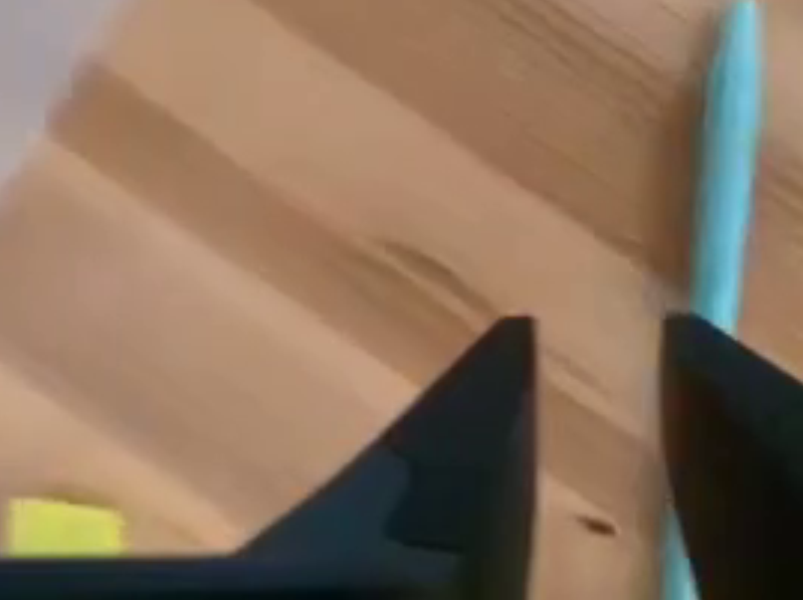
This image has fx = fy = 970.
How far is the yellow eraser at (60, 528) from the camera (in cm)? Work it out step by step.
Actual span ≈ 2.3 cm
Edges: (7, 528), (123, 528)
Span in pixels = 123 - 7 = 116 px
Distance = focal length * actual span / span in pixels = 970 * 2.3 / 116 = 19.2 cm
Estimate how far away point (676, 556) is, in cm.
19.2
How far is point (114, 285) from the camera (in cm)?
18.7
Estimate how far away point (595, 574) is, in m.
0.192
